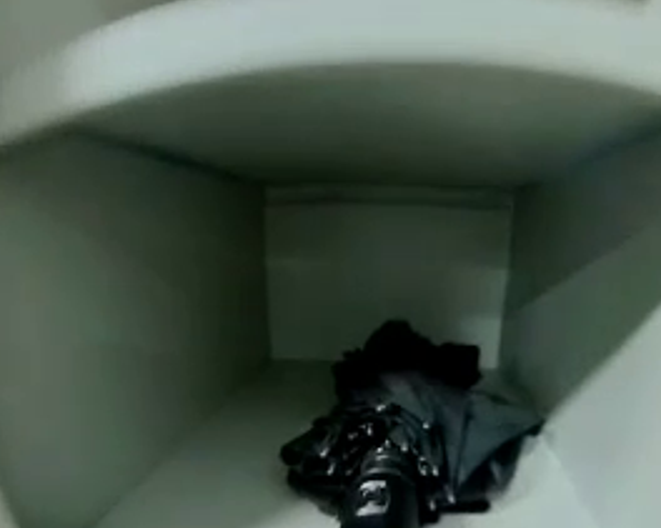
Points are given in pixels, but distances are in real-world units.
Tell me how far it is between the spot at pixel column 411, row 86 and the spot at pixel column 431, row 258.

12.8 inches

Looking at this photo, would you say the spot at pixel column 271, row 56 is nearer to the camera than the spot at pixel column 101, row 289?

yes

Would the spot at pixel column 266, row 61 be farther from the viewpoint than the spot at pixel column 431, row 258?

no

I need to know if the spot at pixel column 301, row 309 is closer than 8.6 inches to the camera.

no

If I'm looking through this camera, how far away is the spot at pixel column 411, row 86?

4.8 inches

Depth reading at the spot at pixel column 189, row 76?

4.4 inches

Give the 3D distance separating the spot at pixel column 271, row 56 and the spot at pixel column 101, row 289.

6.3 inches

How much distance lies between the spot at pixel column 301, row 309 and the spot at pixel column 189, row 76, point to point?

14.2 inches

